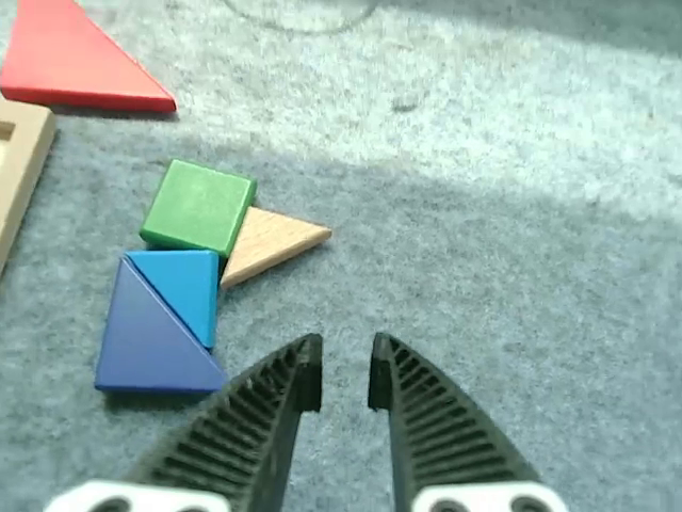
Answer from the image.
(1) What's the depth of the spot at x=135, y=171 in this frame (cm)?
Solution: 19.9cm.
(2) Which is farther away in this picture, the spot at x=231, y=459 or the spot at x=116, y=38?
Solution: The spot at x=116, y=38.
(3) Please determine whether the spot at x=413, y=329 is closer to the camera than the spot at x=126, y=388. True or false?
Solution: False.
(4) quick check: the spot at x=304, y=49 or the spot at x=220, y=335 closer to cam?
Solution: The spot at x=220, y=335.
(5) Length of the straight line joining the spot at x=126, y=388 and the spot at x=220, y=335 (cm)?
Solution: 3.5cm.
